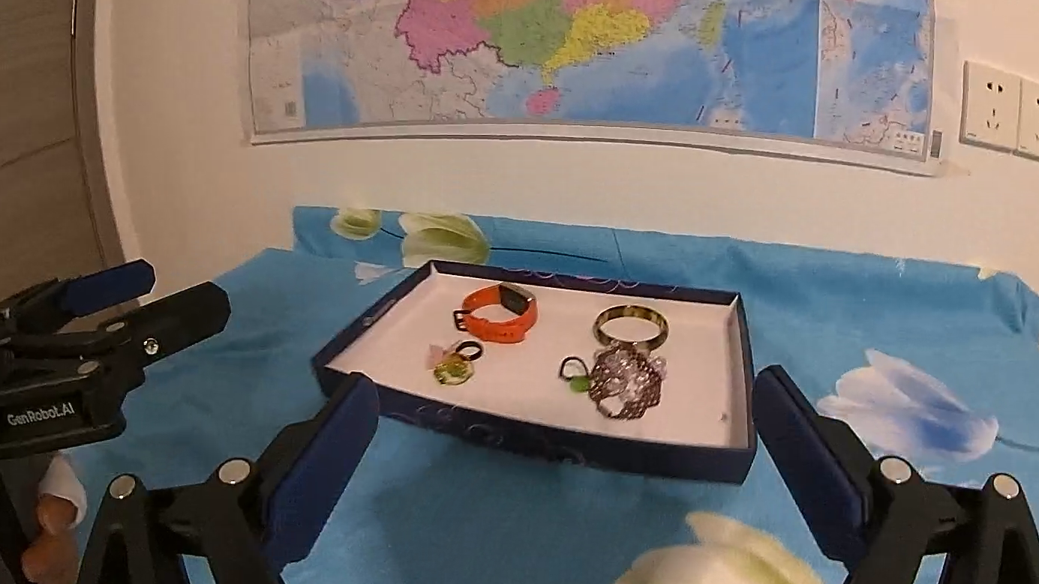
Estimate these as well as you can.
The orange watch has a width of 0.07 meters.
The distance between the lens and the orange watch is 0.36 meters.
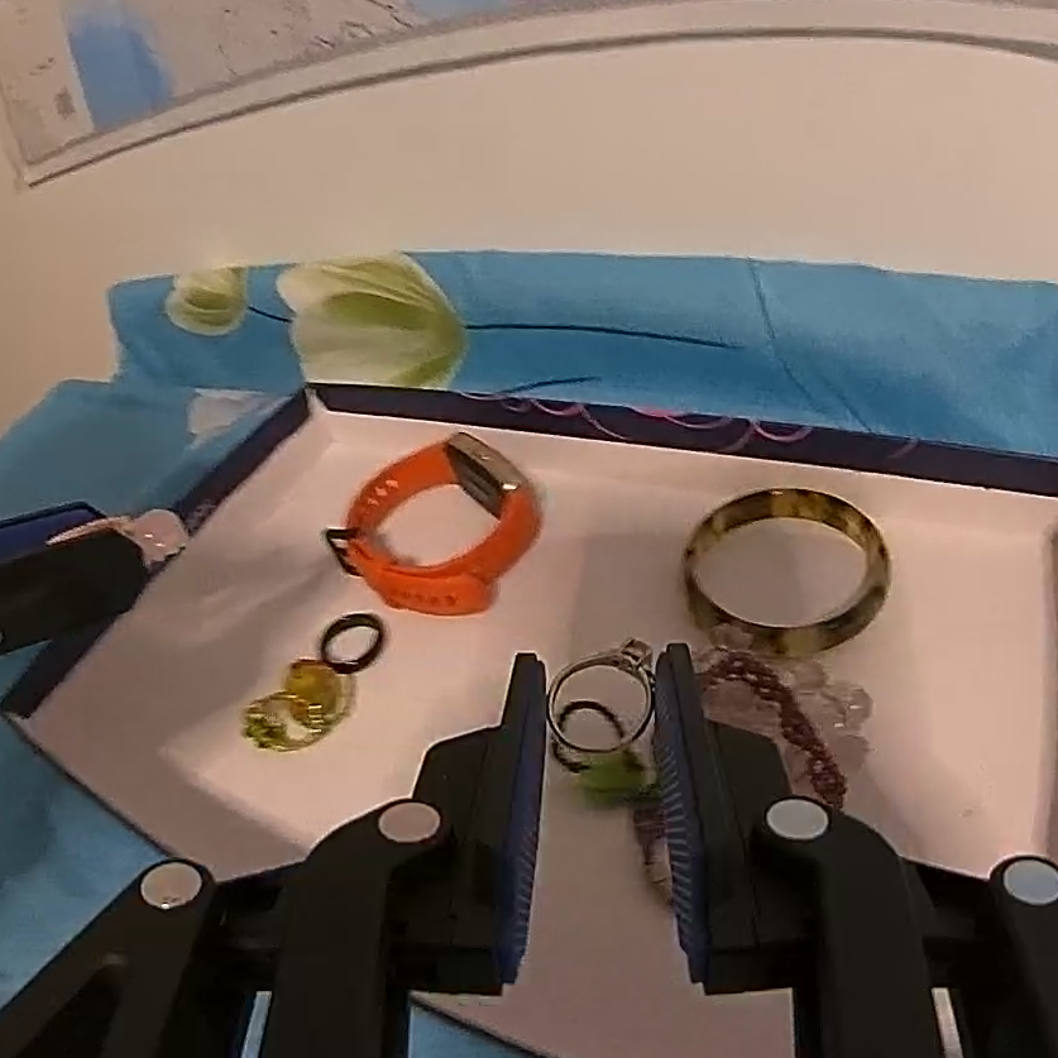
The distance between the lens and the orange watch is 0.23 meters.
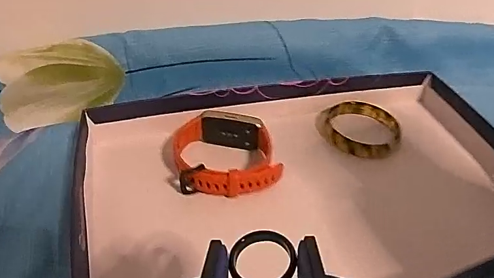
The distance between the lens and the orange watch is 0.28 meters.
